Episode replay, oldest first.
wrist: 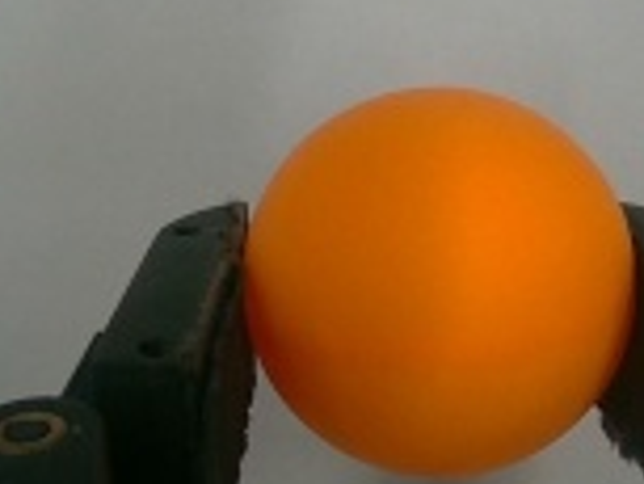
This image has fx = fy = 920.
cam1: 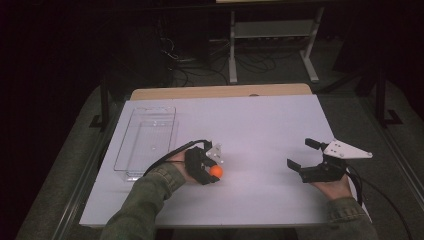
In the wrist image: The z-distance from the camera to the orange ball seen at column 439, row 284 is 73 mm.
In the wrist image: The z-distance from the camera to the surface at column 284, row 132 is 165 mm.
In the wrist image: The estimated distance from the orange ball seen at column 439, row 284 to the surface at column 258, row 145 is 96 mm.
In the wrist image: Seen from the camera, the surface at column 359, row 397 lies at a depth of 76 mm.
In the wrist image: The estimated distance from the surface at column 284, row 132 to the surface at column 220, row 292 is 88 mm.
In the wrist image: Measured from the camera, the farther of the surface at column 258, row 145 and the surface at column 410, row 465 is the surface at column 258, row 145.
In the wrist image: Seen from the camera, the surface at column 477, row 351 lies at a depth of 73 mm.
